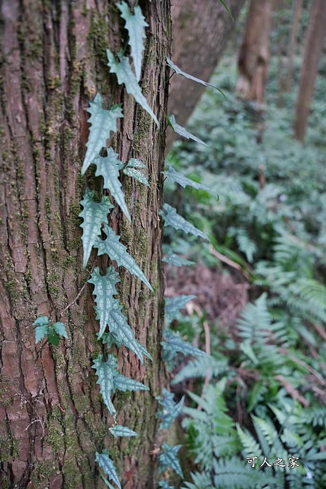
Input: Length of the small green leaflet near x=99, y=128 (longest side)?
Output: 8.5 cm.
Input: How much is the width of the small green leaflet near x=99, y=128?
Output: 3.2 cm.
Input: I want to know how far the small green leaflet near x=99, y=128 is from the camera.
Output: 41.2 cm.
